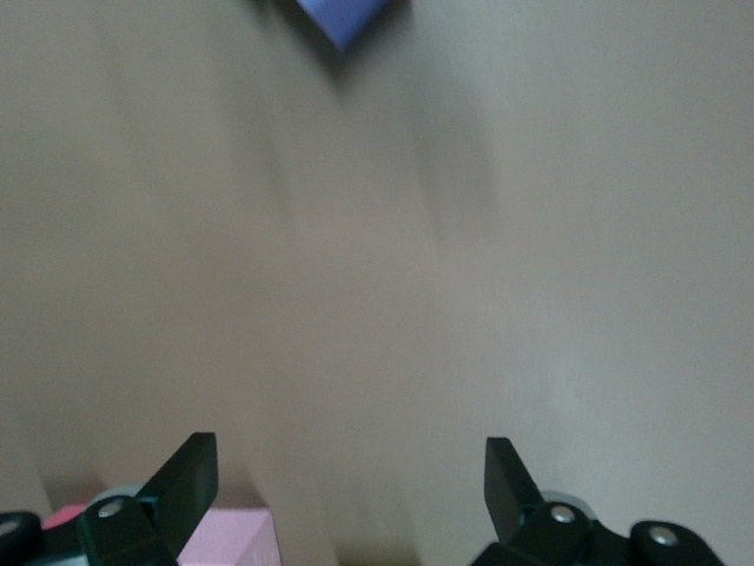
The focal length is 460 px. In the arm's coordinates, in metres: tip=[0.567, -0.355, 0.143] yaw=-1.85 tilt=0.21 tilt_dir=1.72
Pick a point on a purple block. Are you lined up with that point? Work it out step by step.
Purple block: pixel (342, 18)
Where the gripper would land: (407, 341)
Offset right in the picture ≈ -0.029 m
Offset up in the picture ≈ 0.191 m
Picture right, in the arm's axes = (cos(yaw), sin(yaw)) = (cos(-1.85), sin(-1.85)) = (-0.276, -0.961)
Picture up, in the arm's axes = (-sin(yaw), cos(yaw)) = (0.961, -0.276)
Move = offset right * picture right + offset up * picture up = -0.029 * (-0.276, -0.961) + 0.191 * (0.961, -0.276) = (0.192, -0.025) m
Goal = tip + move = (0.567, -0.355) + (0.192, -0.025) = (0.759, -0.380) m
Distance to move = sqrt(0.192^2 + (-0.025)^2) = 0.194 m
Lined up (within 0.02 m)? 0.194 >= 0.02, so no
